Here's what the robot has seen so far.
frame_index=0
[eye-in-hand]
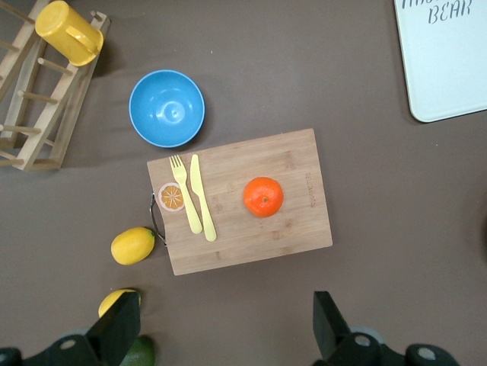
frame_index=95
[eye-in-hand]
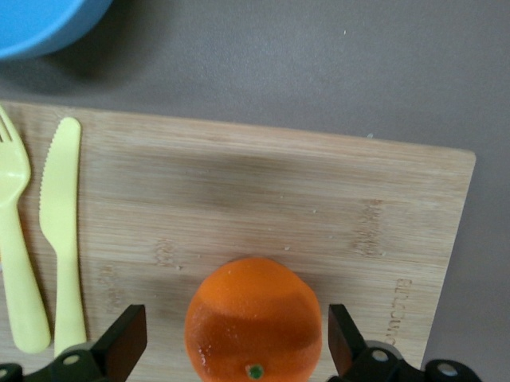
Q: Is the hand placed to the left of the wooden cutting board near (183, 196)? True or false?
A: False.
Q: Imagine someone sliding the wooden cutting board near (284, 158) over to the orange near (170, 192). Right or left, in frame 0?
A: Left.
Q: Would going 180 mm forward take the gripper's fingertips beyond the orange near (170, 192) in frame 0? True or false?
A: False.
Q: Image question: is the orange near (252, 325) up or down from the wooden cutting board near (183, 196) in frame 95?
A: Down.
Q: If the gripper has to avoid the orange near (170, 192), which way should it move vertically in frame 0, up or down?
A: Down.
